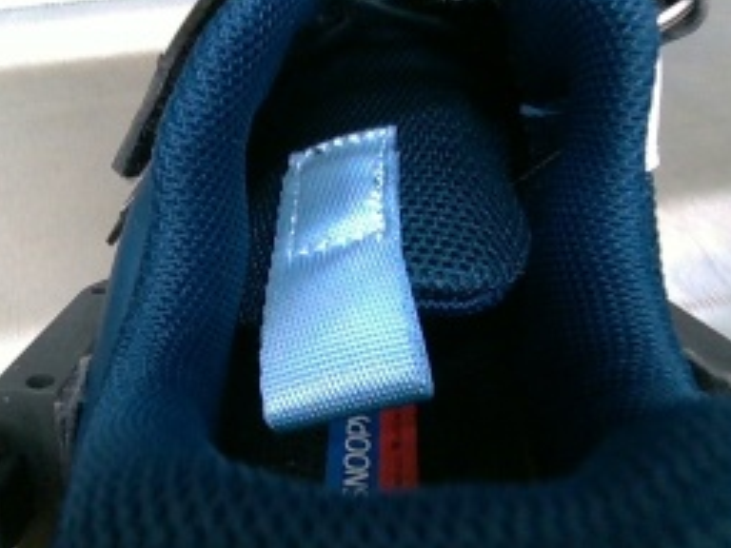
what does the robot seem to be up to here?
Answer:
handling a shoe, it seems
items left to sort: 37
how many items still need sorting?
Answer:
there are 37 items left to sort.
how far apart the navy shoe at <392, 298> and the spot at <586, 184>
(Unit: cm)
Answer:
around 2.7 cm
How far off is the navy shoe at <392, 298> from whoever took this picture? (Unit: cm)
Answer:
around 7.3 cm
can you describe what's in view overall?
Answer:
it's a close-up looking down into a dark blue shoe with a padded mesh lining. a light blue fabric loop sits in the middle, with a blue and red strip of lettering partly showing below it. dark gripper parts poke in at the sides, and the background is pale.
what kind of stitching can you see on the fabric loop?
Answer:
there's a shiny zigzag-like line of stitching forming a rough rectangle near its top end.
